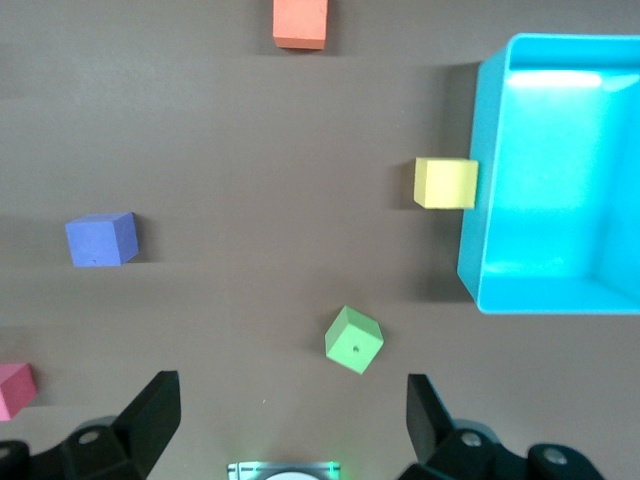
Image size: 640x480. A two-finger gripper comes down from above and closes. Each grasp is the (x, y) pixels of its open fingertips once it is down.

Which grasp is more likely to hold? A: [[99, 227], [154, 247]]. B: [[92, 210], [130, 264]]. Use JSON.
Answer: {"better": "B", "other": "finger_hits_object"}

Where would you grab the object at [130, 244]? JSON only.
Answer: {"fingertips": [[92, 207], [115, 268]]}

